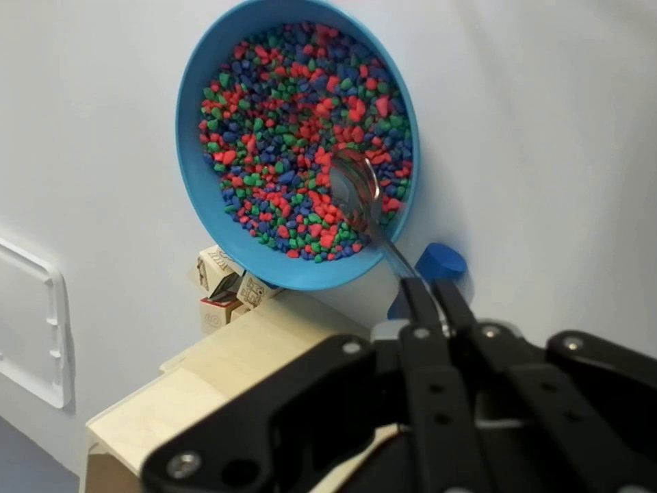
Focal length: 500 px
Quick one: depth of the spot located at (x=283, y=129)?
349 millimeters.
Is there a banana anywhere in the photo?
No, there isn't.
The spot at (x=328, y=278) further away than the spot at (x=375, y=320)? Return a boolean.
False
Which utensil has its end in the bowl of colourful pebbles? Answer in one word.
Spoon
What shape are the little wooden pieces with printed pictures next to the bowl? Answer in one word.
Cube
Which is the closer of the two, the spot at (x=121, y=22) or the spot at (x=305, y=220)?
The spot at (x=305, y=220).
